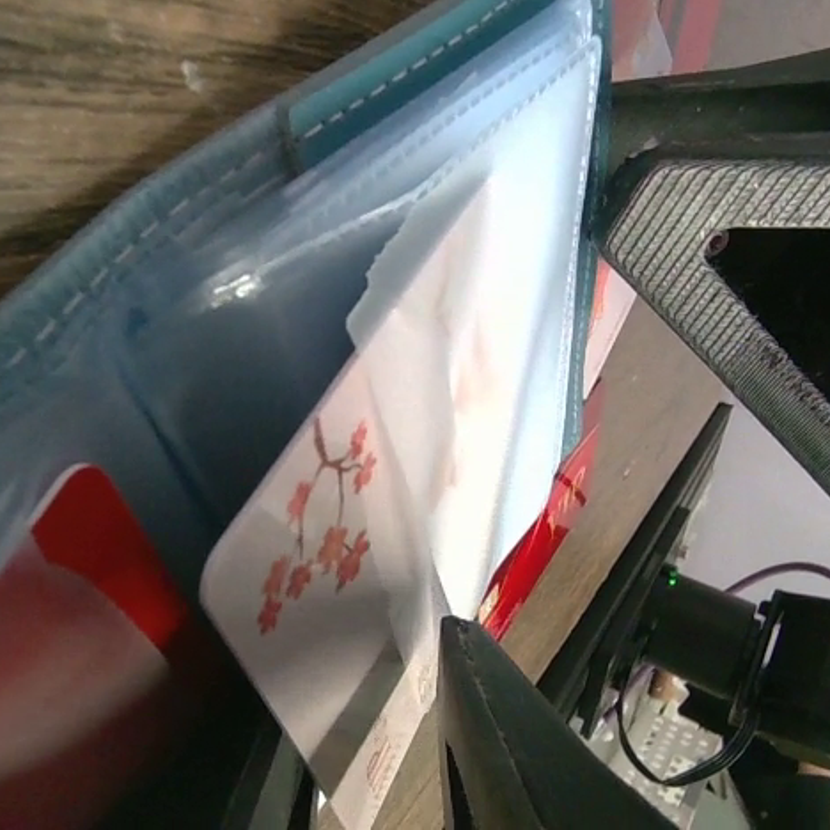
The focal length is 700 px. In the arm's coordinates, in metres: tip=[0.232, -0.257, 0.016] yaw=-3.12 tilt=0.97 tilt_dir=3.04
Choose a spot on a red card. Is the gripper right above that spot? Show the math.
Red card: at (66, 582)
Going straight down, the gripper lands at: (378, 663)
Offset right in the picture ~ -0.033 m
Offset up in the picture ~ 0.039 m
Picture right, in the arm's axes = (cos(yaw), sin(yaw)) = (cos(-3.12), sin(-3.12)) = (-1.000, -0.022)
Picture up, in the arm's axes = (-sin(yaw), cos(yaw)) = (0.022, -1.000)
Move = offset right * picture right + offset up * picture up = -0.033 * (-1.000, -0.022) + 0.039 * (0.022, -1.000) = (0.034, -0.038) m
New position = tip + move = (0.232, -0.257) + (0.034, -0.038) = (0.266, -0.295) m
Length of the move = sqrt(0.034**2 + (-0.038)**2) = 0.051 m
Lined up (within 0.02 m)? 0.051 >= 0.02, so no
